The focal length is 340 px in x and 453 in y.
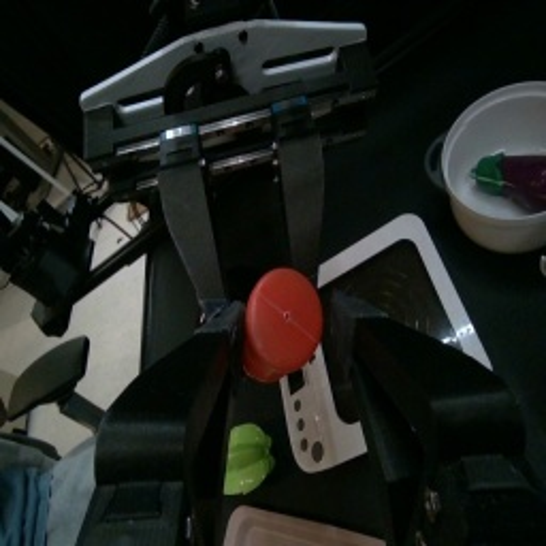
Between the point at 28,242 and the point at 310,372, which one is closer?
the point at 310,372

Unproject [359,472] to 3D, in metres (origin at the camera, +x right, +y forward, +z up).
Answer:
(0.066, 0.261, -0.118)

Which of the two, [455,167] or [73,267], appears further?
[73,267]

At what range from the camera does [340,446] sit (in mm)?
269

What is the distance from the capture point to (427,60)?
0.413m

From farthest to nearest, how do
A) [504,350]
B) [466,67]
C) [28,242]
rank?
[28,242] > [466,67] > [504,350]

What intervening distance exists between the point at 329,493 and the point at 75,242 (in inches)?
22.08

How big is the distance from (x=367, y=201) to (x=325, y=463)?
0.682 feet

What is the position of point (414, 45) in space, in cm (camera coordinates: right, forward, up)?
(18.2, 43.2, 22.0)

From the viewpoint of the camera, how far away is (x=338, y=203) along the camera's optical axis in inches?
15.20

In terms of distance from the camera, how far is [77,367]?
2.054 feet

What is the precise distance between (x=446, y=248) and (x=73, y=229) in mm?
616

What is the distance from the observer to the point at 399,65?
1.430 ft

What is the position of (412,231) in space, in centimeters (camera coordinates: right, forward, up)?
(12.9, 31.2, 2.8)

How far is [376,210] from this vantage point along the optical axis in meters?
0.357

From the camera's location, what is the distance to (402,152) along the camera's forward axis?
372 mm

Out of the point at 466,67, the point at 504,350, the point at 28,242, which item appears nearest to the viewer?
the point at 504,350

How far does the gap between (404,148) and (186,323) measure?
30.5 centimetres

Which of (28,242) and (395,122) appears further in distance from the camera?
(28,242)

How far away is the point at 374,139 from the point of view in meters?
0.401

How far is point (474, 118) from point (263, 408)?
0.277 meters

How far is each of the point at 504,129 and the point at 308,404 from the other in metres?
0.252

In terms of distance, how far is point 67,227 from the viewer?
0.605 meters
